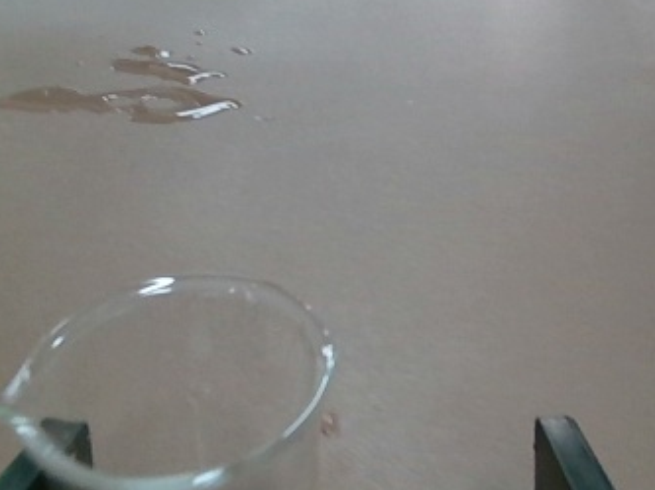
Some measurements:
In this image, the cup at (195,378) sits on the gripper's left.
The cup at (195,378) appears at a camera distance of 17.9 centimeters.
